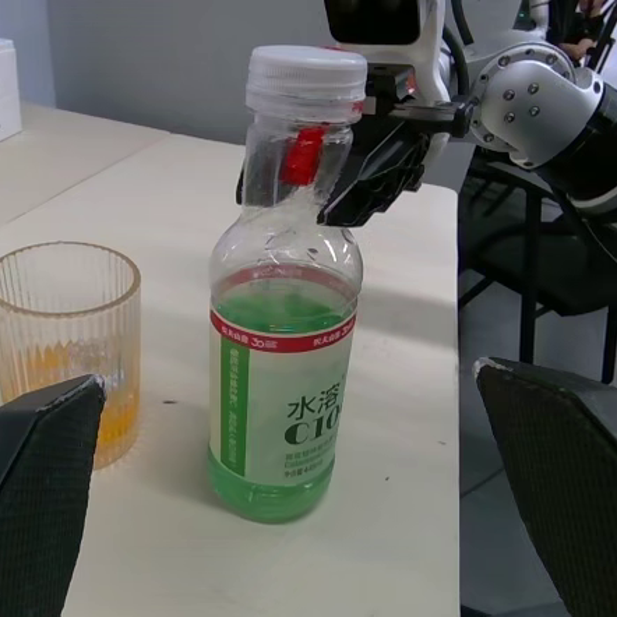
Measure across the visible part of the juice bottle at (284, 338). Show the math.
Actual size ≈ 19.6 cm
Endpoints: (281, 521), (290, 47)
Size in pixels = √((290 - 281)² + (521 - 47)²) = 474 px
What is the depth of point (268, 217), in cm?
20.2
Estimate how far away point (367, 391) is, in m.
0.343
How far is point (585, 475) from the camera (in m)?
0.070
